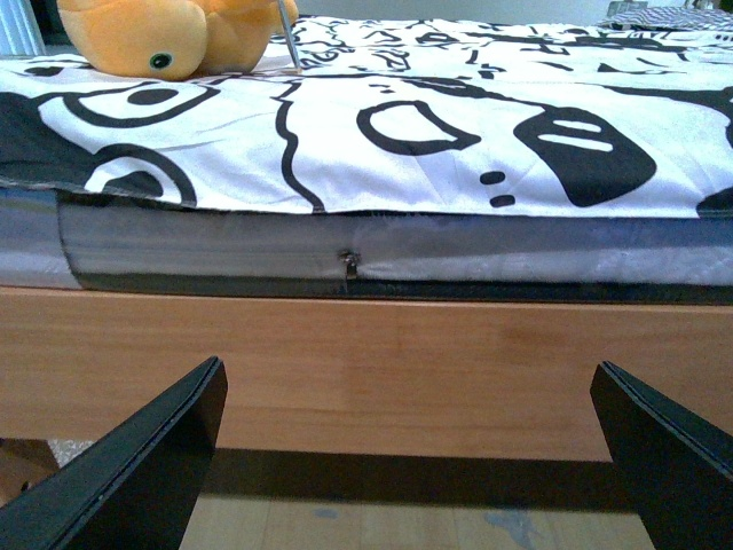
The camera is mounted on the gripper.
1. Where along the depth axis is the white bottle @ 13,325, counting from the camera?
I don't see any white bottle in this image.
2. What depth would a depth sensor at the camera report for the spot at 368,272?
Close to 29.2 cm.
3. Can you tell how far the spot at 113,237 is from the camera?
28.5 cm or so.
